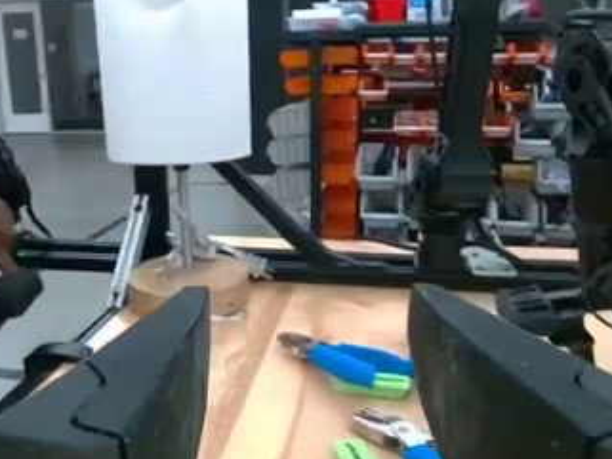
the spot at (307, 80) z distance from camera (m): 2.71
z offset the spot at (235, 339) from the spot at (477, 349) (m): 0.53
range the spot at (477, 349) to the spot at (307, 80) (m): 2.72
